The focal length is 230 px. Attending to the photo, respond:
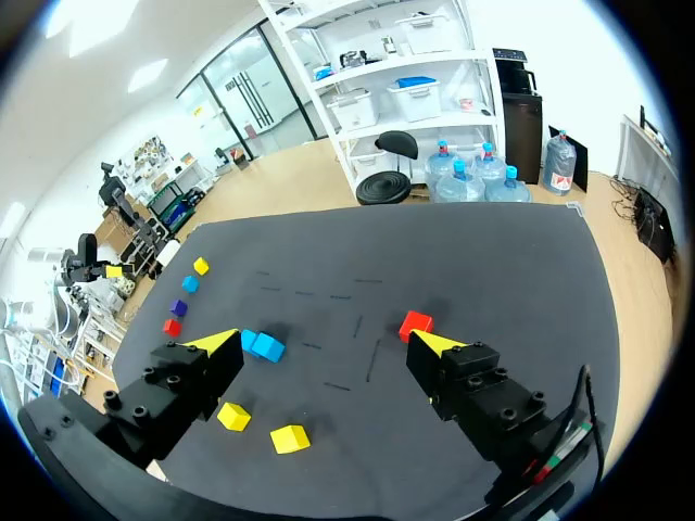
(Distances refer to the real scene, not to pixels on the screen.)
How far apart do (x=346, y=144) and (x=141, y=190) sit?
3.577 meters

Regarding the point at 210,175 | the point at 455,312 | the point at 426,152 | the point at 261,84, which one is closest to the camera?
the point at 455,312

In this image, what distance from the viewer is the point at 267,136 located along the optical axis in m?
3.408

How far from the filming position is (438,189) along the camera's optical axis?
3.292ft

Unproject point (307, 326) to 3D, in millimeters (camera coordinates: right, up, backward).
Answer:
(-37, -108, -327)

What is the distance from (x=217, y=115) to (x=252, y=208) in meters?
2.320

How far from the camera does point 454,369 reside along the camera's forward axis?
64 mm

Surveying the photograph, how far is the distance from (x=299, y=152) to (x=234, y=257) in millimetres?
3097

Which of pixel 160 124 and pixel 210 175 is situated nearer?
pixel 160 124

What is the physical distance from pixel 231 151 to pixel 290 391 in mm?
4362

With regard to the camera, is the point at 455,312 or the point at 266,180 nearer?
the point at 455,312

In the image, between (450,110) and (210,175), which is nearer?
(450,110)

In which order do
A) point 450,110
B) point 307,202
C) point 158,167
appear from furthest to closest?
point 158,167, point 307,202, point 450,110

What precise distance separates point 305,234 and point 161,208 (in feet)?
13.536

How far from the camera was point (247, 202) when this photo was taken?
266.6cm

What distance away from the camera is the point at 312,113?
291.6 centimetres

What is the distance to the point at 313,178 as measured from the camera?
93.88 inches

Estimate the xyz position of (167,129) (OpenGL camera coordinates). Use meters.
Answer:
(-3.046, 2.278, -2.947)

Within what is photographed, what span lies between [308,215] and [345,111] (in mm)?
1076

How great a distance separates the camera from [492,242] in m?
0.293

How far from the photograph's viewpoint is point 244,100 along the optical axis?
2878 millimetres

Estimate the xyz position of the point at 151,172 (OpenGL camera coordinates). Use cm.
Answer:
(-317.1, 141.8, -288.8)

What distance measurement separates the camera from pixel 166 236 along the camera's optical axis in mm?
2827
